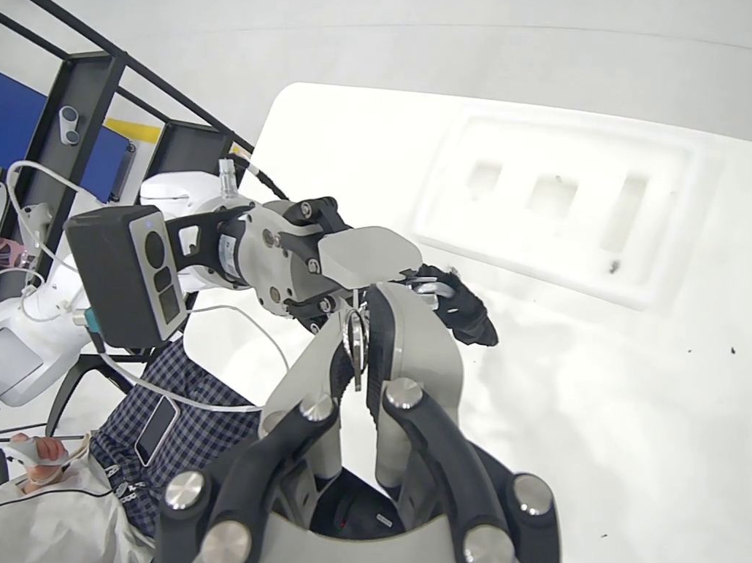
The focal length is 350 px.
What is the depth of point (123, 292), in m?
0.169
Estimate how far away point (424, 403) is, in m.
0.080
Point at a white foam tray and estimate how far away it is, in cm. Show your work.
Pixel: (557, 195)
Edges: (439, 150), (683, 226)
Size in the image = √((683 - 439)² + (226 - 150)²) = 256 px
Real size ≈ 32.4 cm
Distance from the camera = focal length × real size / size in the image = 350 × 32.4 / 256 = 44.3 cm
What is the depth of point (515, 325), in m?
0.461
